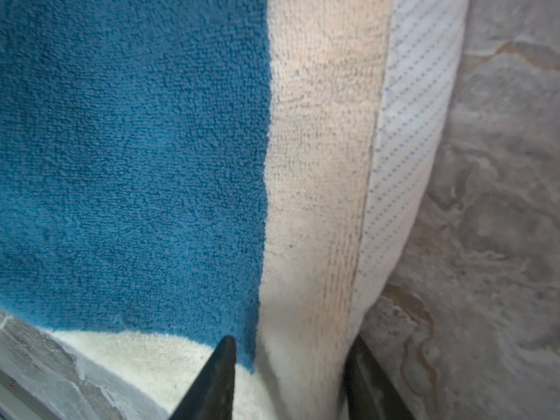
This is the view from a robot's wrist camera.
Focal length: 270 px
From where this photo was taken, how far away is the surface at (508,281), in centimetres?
Around 7.4 centimetres.
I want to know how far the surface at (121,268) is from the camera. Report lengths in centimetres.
I'd estimate 12.2 centimetres.
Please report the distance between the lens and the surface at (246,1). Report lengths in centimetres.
Around 7.7 centimetres.
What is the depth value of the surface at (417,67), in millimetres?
Roughly 70 millimetres from the viewpoint.
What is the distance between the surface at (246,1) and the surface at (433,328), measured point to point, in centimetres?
11.0 centimetres
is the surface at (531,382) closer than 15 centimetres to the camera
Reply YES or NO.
YES
